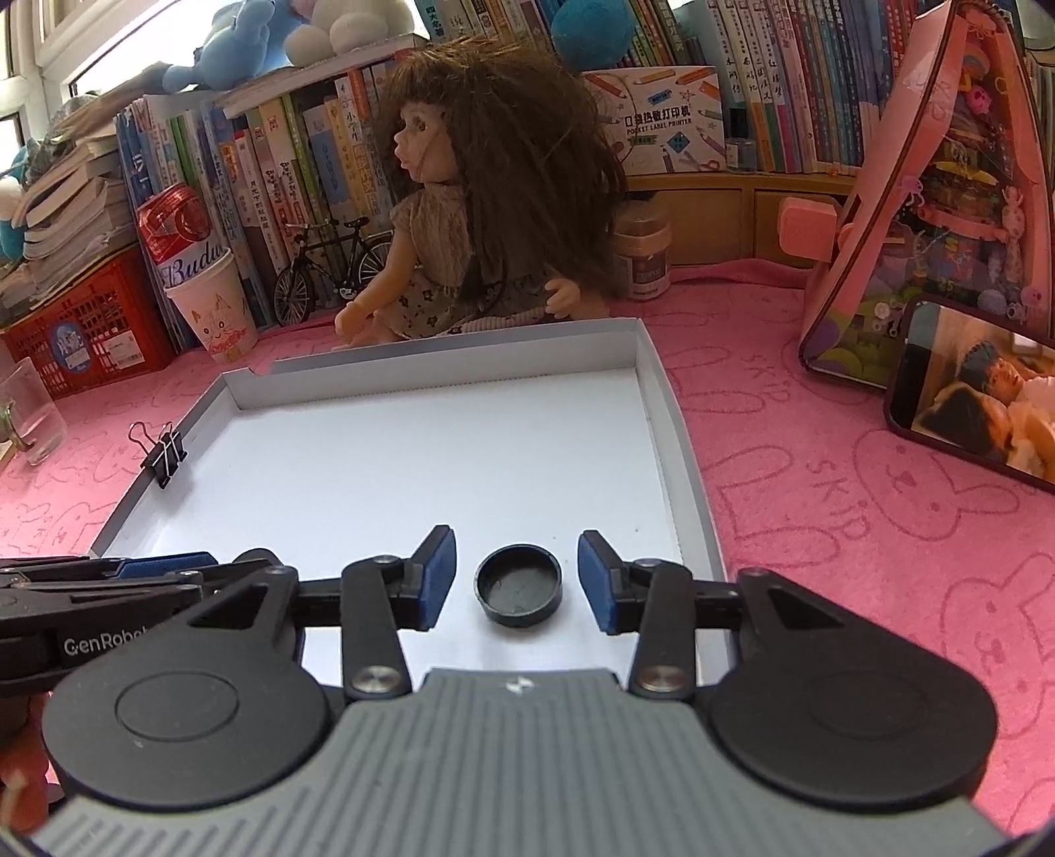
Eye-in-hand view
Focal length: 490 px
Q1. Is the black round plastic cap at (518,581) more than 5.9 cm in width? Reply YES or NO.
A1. NO.

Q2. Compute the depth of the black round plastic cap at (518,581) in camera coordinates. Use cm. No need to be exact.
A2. 19 cm.

